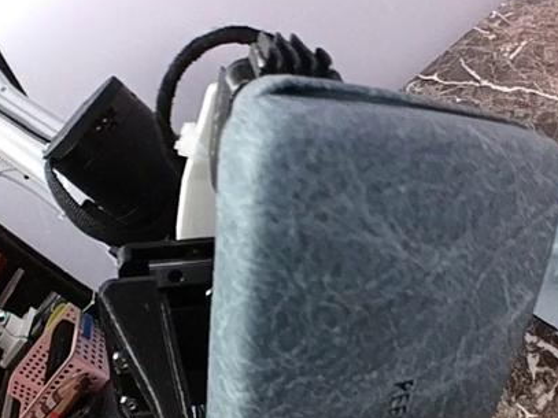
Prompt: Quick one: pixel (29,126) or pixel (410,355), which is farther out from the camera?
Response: pixel (29,126)

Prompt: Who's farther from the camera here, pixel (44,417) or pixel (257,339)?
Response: pixel (44,417)

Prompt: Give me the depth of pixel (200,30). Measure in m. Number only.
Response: 0.626

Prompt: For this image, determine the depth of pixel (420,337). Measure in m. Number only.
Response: 0.081

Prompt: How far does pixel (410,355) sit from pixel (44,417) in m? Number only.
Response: 0.723

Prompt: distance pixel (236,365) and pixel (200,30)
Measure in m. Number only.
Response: 0.624

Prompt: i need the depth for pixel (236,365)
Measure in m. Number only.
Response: 0.076

